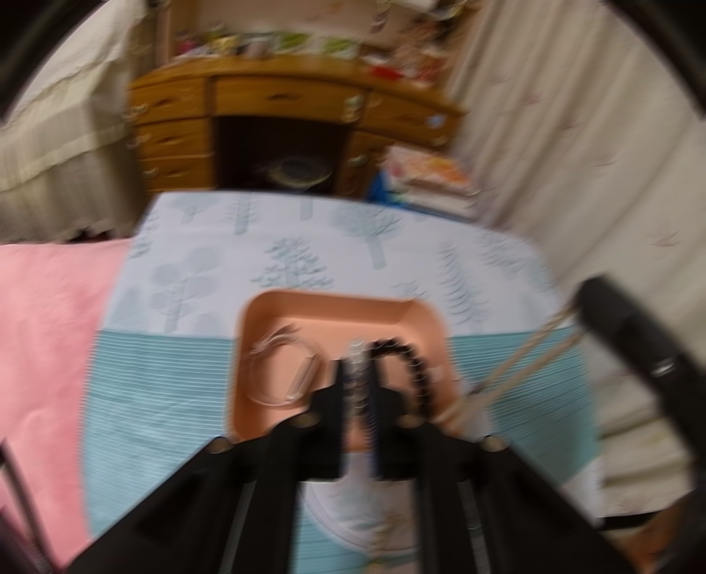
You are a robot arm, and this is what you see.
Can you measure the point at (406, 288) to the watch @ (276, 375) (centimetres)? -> 17.5 centimetres.
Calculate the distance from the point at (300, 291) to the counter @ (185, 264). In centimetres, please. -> 15.1 centimetres.
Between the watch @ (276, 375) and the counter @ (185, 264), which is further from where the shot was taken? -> The counter.
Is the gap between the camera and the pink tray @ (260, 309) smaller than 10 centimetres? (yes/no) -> No.
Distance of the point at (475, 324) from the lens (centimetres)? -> 30.7 centimetres.
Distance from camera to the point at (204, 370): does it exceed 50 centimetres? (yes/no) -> No.
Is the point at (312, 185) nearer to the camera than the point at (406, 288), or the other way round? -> The point at (406, 288).
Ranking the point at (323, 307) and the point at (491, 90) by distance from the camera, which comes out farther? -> The point at (491, 90).
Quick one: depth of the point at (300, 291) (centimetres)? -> 22.3 centimetres.
